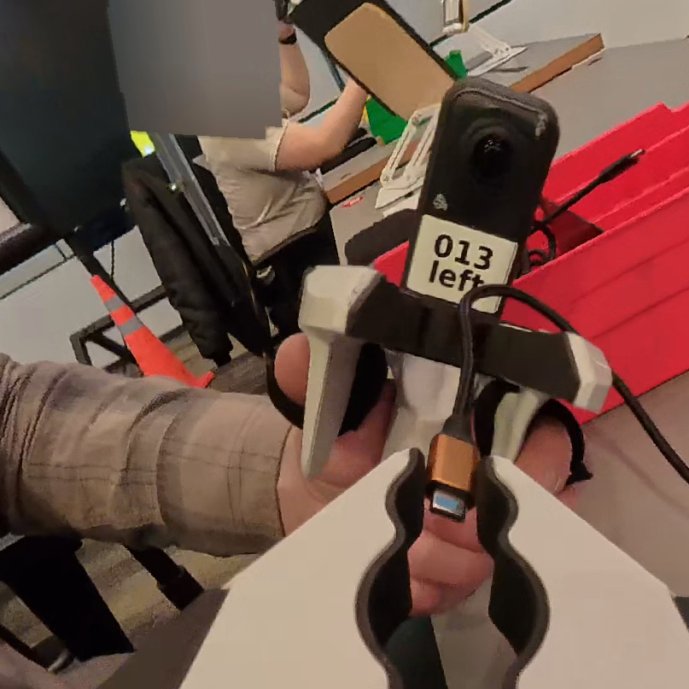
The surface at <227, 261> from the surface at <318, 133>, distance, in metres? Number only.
0.42
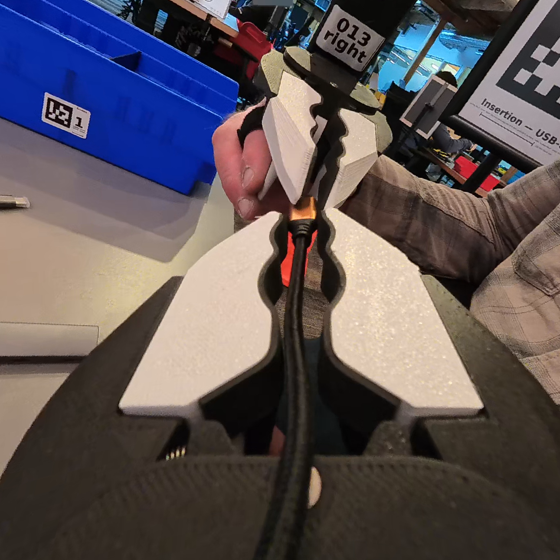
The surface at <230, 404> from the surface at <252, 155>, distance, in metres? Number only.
0.15
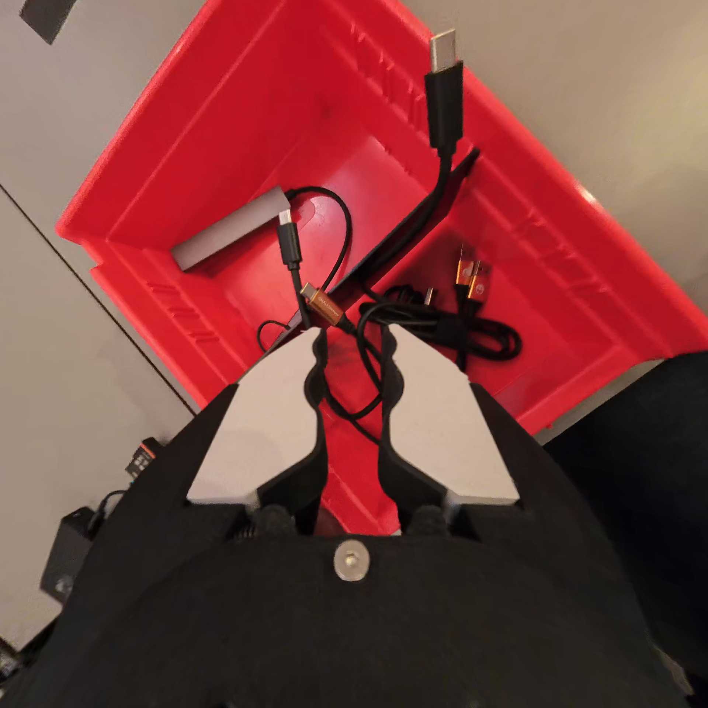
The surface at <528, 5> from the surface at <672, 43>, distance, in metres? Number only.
0.10
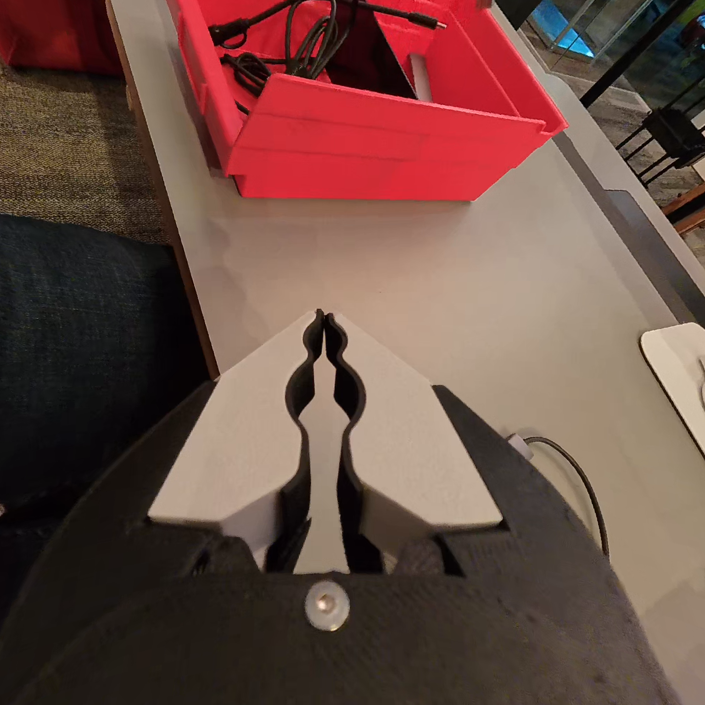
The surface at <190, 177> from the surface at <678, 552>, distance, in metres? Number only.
0.50
